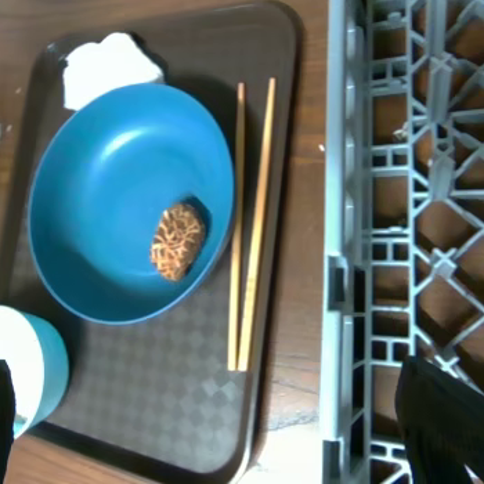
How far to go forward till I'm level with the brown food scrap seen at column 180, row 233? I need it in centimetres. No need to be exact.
Roughly 26 cm.
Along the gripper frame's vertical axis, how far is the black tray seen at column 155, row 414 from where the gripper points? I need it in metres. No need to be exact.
0.23 m down.
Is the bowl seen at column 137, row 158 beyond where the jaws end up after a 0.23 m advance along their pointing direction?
Yep.
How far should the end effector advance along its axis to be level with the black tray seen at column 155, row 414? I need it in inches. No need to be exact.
Roughly 8 in.
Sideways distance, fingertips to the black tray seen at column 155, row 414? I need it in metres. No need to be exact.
0.05 m left.
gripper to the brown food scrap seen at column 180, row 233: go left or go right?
Left.
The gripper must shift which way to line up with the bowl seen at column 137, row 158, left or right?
Left.
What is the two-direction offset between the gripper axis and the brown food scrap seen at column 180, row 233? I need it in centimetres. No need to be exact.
3 cm left / 8 cm down.
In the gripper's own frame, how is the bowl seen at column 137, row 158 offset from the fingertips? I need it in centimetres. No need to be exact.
7 cm left / 4 cm down / 34 cm forward.
